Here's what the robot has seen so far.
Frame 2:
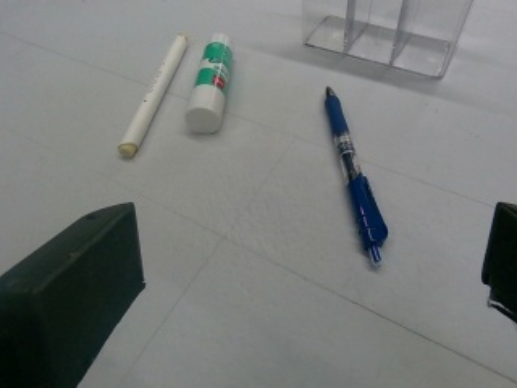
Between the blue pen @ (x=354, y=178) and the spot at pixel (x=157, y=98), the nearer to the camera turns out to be the blue pen @ (x=354, y=178).
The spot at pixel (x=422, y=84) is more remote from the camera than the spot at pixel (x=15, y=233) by 0.036 m.
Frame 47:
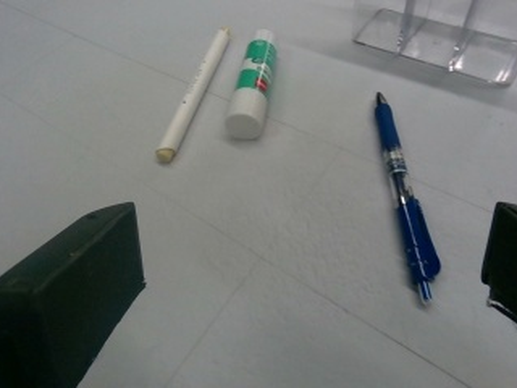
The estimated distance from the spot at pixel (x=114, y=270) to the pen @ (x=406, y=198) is 0.165 m.
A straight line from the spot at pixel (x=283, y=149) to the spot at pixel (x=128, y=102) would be 0.143 m long.
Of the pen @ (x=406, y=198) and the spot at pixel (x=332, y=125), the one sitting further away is the spot at pixel (x=332, y=125).
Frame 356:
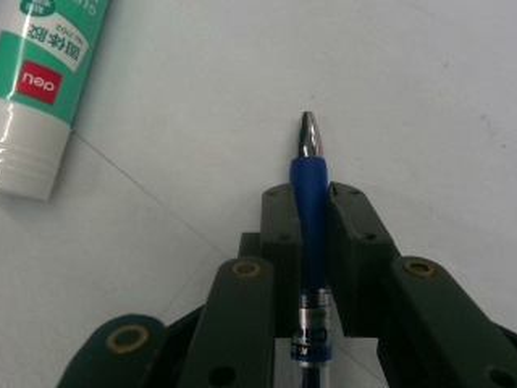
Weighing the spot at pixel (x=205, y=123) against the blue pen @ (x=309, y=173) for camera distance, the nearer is the blue pen @ (x=309, y=173).
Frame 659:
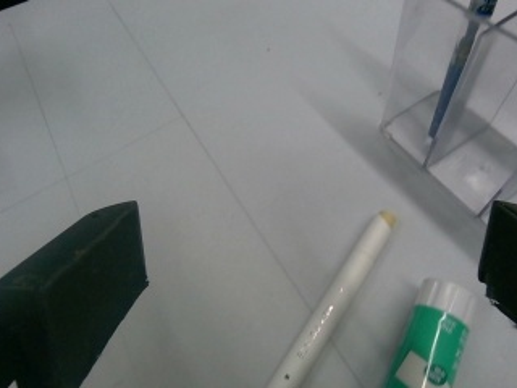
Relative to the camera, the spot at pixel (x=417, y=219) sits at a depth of 0.196 m.
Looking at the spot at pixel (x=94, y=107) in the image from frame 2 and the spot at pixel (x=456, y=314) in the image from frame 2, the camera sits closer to the spot at pixel (x=456, y=314) in the image from frame 2.
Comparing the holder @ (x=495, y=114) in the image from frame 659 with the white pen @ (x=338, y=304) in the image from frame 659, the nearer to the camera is the holder.
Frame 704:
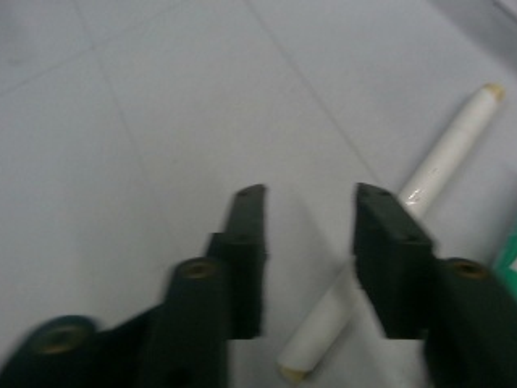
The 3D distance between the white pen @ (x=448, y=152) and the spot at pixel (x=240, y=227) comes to 0.108 m.
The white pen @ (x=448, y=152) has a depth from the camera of 0.143 m.
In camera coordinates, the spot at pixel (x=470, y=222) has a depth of 0.138 m.
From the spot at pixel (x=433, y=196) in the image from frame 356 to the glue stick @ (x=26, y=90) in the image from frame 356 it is 0.128 m.
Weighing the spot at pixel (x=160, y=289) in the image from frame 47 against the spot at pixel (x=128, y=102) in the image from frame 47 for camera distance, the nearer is the spot at pixel (x=160, y=289) in the image from frame 47.
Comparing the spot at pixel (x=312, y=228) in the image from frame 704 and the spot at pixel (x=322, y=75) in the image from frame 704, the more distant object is the spot at pixel (x=322, y=75) in the image from frame 704.
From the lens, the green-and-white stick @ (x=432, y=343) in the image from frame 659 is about 0.142 m away.
